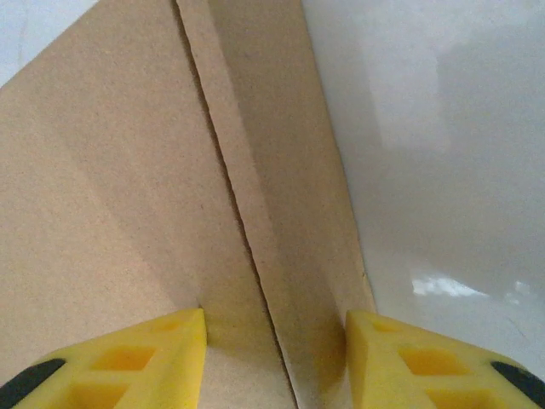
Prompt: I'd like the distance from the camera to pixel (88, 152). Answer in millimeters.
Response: Roughly 94 mm.

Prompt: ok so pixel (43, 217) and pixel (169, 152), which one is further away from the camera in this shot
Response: Pixel (43, 217) is deeper.

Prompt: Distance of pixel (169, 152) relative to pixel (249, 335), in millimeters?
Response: 50 mm

